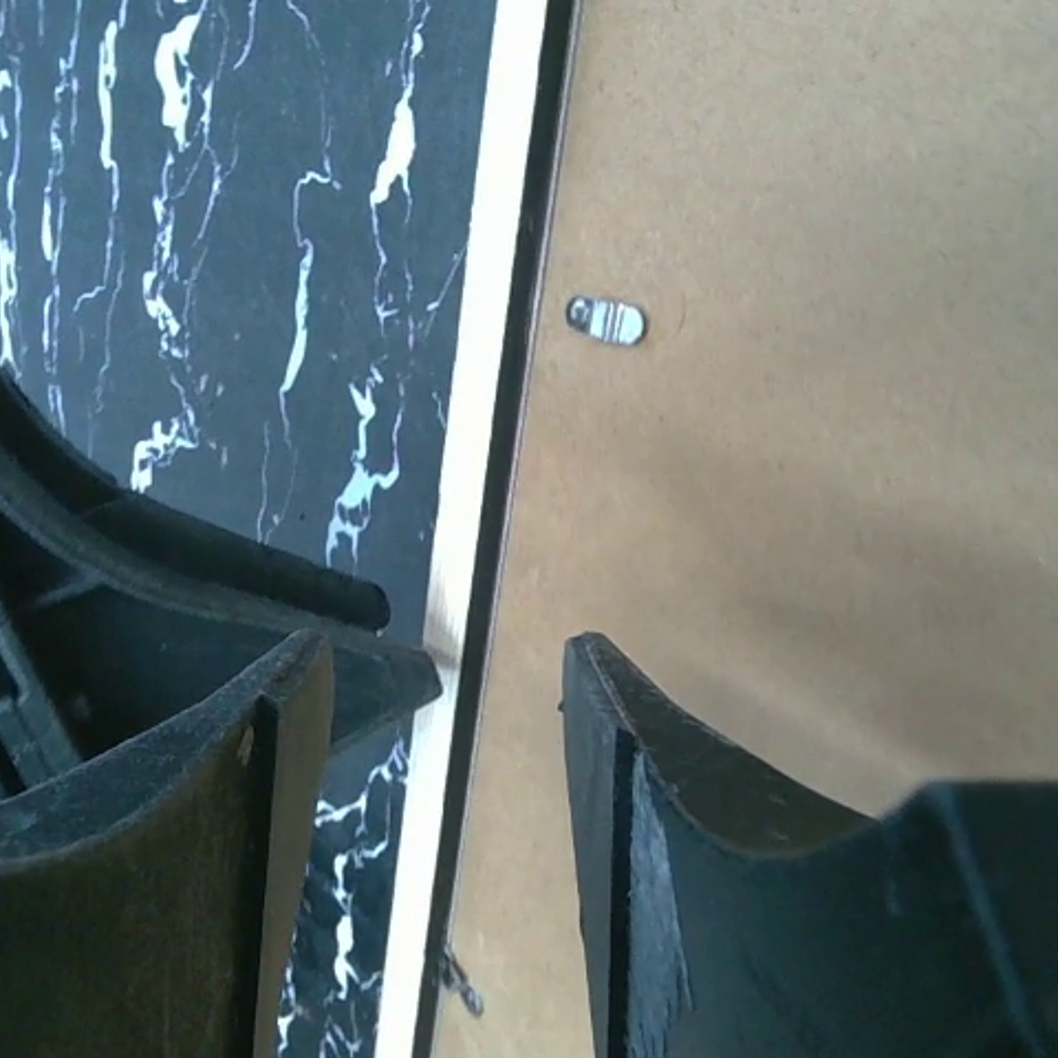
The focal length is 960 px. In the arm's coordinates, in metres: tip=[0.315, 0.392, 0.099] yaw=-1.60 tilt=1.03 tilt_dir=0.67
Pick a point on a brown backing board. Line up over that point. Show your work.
Brown backing board: at (973, 505)
Going straight down, the gripper lands at: (713, 581)
Error right in the picture ≈ 0.050 m
Error up in the picture ≈ 0.020 m
Picture right, in the arm's axes = (cos(yaw), sin(yaw)) = (cos(-1.60), sin(-1.60)) = (-0.029, -1.000)
Picture up, in the arm's axes = (-sin(yaw), cos(yaw)) = (1.000, -0.029)
Move = error right · picture right + error up · picture up = 0.050 · (-0.029, -1.000) + 0.020 · (1.000, -0.029) = (0.019, -0.051) m
New position = tip + move = (0.315, 0.392) + (0.019, -0.051) = (0.334, 0.341) m
Length of the move = √(0.019² + (-0.051)²) = 0.054 m
Lined up before moving (within 0.02 m)? 0.054 ≥ 0.02, so no
